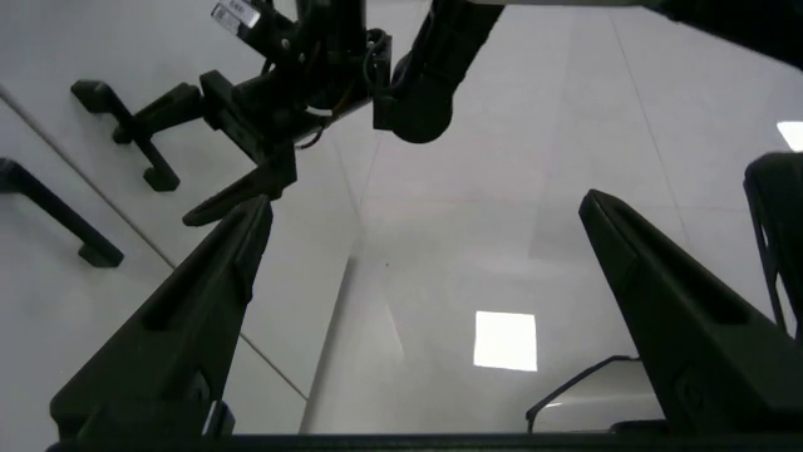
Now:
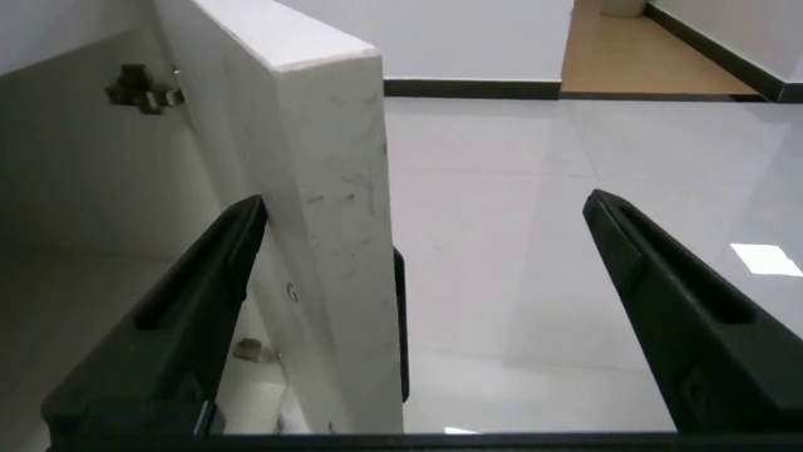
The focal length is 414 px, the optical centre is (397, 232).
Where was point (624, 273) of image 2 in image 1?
on the gripper
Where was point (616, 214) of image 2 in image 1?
on the gripper
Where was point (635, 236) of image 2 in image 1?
on the gripper
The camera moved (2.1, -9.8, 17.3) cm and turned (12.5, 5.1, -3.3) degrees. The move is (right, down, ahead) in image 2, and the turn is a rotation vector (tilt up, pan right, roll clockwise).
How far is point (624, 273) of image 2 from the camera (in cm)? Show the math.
In image 1: it moves with the camera, so can't triangulate
Depth: about 9.8 cm
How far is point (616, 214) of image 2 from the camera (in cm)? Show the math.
In image 1: it moves with the camera, so can't triangulate
Depth: about 10.8 cm
